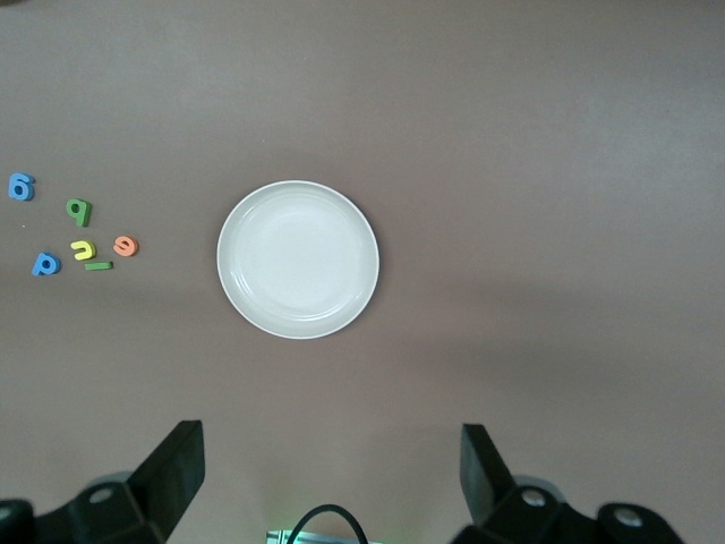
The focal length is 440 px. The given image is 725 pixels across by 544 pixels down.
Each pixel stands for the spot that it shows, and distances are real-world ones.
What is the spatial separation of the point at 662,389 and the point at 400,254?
41.2 centimetres

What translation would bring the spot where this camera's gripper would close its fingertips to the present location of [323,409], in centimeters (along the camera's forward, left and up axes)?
(44.9, 4.8, -13.0)

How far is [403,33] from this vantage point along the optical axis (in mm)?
499

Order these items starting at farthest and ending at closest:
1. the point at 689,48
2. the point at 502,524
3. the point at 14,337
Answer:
the point at 14,337 → the point at 689,48 → the point at 502,524

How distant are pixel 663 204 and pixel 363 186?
0.375 meters

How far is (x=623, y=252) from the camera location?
55.6cm

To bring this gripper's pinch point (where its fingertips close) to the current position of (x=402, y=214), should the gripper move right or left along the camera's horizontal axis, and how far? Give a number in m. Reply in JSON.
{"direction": "right", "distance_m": 0.057}

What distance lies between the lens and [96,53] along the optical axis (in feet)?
1.659

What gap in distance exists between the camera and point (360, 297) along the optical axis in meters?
0.556

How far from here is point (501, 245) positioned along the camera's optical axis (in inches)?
21.88

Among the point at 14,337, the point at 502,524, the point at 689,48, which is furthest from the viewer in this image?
the point at 14,337

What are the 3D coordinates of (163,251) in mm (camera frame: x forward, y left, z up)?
(561, 259, 29)

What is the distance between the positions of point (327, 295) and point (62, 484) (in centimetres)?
49.9

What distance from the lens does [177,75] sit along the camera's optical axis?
0.510 m

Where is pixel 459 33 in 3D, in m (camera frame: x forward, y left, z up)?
(0.498, -0.108, 0.275)

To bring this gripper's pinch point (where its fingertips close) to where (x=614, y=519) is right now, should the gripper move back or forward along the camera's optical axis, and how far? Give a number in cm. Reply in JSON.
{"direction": "back", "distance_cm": 6.9}

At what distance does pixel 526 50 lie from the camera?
19.74 inches

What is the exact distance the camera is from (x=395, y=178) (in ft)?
1.762

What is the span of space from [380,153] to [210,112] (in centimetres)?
20.8

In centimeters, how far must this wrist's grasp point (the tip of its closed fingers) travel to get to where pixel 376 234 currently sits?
40.5

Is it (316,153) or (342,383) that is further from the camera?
(342,383)

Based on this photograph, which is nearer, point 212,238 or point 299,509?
point 212,238

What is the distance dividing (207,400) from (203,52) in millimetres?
448

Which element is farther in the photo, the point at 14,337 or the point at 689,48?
the point at 14,337

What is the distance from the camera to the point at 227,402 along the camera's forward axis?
612 mm

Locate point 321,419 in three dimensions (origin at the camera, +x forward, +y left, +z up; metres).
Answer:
(0.617, 0.062, -0.206)

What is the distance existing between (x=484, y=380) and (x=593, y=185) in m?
0.288
